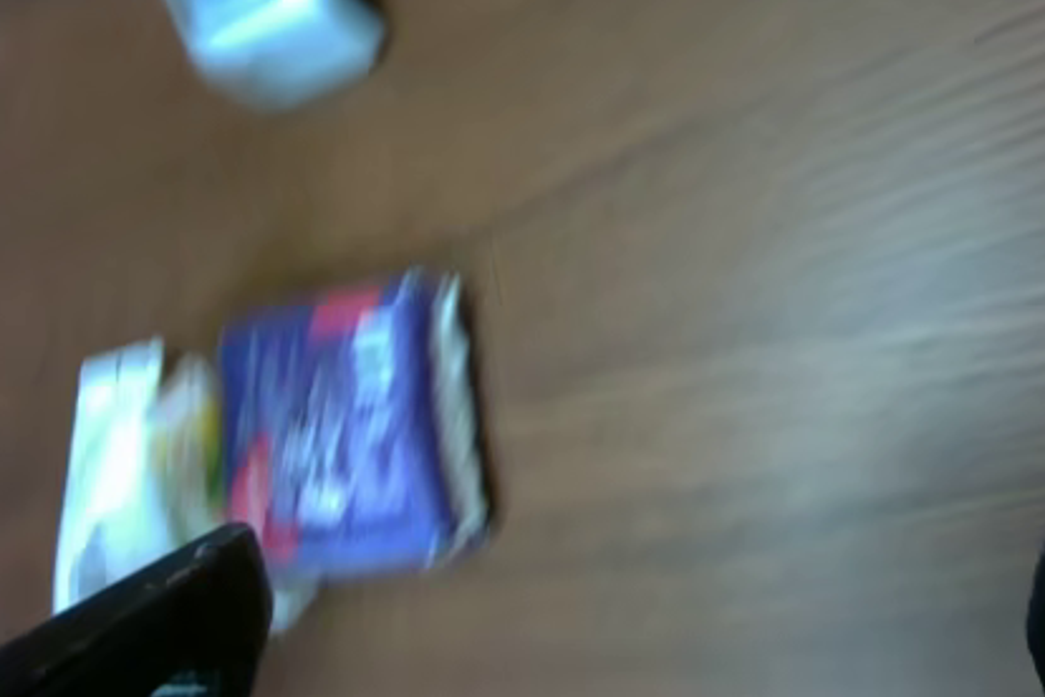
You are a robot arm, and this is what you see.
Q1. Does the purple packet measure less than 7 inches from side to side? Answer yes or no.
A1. Yes.

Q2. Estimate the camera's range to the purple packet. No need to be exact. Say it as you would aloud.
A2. Fifteen inches.

